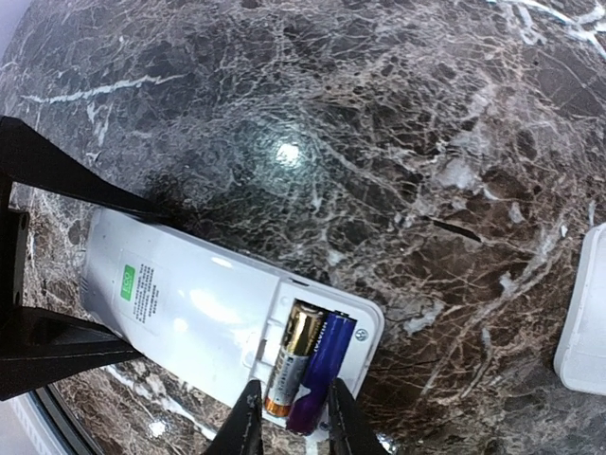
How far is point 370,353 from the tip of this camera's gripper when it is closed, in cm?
2.7

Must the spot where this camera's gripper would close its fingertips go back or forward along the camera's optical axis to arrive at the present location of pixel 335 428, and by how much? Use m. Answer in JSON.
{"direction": "back", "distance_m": 0.022}

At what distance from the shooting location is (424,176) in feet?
0.338

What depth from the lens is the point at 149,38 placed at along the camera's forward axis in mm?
166

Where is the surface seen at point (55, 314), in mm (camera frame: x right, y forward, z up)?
(-121, 130, -44)

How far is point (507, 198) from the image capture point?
9.2 centimetres

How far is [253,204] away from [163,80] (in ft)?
0.311

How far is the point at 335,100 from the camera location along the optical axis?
0.385ft

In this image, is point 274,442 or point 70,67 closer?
point 274,442

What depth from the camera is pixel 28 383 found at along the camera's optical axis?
0.287ft

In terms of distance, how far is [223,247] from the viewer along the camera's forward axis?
119 millimetres

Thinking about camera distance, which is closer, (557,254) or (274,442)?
(557,254)

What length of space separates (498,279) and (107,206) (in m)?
0.144

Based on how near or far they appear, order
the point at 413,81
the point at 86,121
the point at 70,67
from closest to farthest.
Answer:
1. the point at 413,81
2. the point at 86,121
3. the point at 70,67

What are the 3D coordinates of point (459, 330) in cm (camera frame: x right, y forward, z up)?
(5.5, 9.5, -3.4)

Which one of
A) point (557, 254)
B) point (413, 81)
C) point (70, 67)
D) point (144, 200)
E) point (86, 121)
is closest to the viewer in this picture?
point (557, 254)

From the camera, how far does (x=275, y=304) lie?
0.103 metres

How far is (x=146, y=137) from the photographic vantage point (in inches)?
6.11

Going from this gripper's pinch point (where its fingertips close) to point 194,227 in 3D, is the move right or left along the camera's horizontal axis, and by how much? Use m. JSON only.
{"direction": "left", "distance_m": 0.044}

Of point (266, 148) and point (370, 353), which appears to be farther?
point (266, 148)

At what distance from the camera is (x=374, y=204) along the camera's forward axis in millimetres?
109

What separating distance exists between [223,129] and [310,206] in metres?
0.054

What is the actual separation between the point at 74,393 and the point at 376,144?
0.244 metres

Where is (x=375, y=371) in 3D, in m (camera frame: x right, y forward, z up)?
(0.028, 0.104, -0.050)

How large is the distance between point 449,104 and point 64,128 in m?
0.250

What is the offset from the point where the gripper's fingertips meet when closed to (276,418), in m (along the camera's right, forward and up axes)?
(-0.007, 0.009, -0.016)

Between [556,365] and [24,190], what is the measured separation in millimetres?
368
